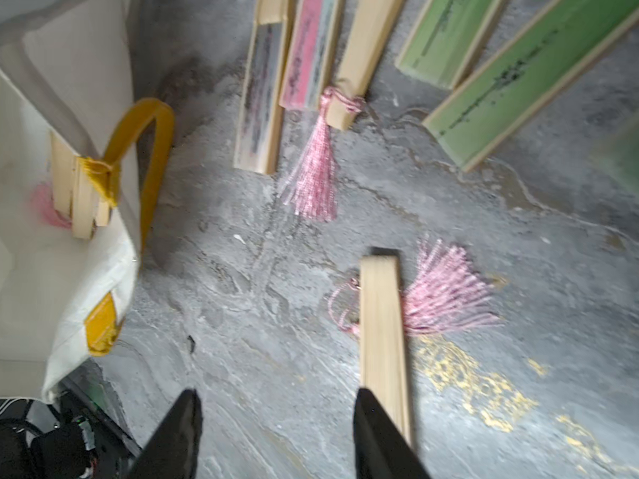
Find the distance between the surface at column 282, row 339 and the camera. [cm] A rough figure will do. 28 centimeters
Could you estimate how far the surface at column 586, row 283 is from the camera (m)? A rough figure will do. 0.17 meters
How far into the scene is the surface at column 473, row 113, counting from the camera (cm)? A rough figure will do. 19 centimeters
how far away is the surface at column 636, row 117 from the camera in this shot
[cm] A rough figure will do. 16 centimeters
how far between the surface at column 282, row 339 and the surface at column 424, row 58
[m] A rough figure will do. 0.20 meters
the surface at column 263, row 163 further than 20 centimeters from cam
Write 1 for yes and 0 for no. 1
